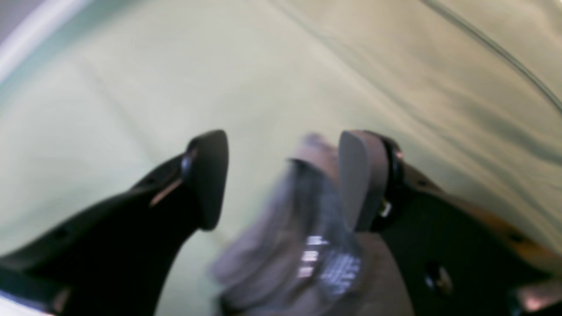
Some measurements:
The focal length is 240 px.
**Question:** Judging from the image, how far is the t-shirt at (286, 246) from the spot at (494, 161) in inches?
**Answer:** ~8.5 inches

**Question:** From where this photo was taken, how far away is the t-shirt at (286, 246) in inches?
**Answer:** ~8.7 inches

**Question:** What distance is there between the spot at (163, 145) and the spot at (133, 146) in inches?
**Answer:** ~1.4 inches

